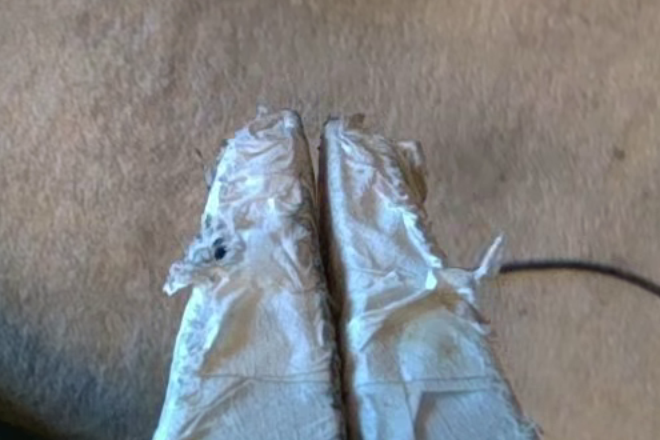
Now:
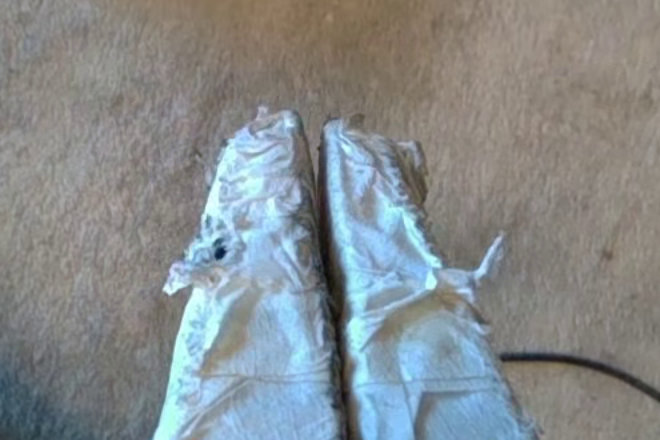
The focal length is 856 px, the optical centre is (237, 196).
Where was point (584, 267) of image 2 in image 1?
[594, 169]
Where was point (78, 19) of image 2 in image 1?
out of view
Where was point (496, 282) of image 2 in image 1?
[501, 190]
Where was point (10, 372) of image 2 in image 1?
out of view
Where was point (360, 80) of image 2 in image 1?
out of view
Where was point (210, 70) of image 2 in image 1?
out of view
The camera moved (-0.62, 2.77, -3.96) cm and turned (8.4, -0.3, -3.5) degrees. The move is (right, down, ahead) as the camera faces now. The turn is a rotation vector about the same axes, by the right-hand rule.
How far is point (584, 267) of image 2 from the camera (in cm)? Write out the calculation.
Same point in image 1: (594, 169)
Lens distortion: small
With the camera's turn undone = (594, 169) rotated by (-8.4, 0.3, 3.5) degrees = (599, 317)
Shift in y = 317 − 267 = 50 px
Pixels from centre = 317 − 196 = 121 px
Depth = (focal length × move down − pixels from centre × move ahead) / shift = (856 × 2.77 − 121 × (-3.96)) / 50 = (2371.12 − (-479.16)) / 50 = 2850.28 / 50 = 57.0 cm
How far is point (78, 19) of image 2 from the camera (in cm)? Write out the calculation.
Same point in image 1: out of view, so can't triangulate
Depth ≈ 57.6 cm
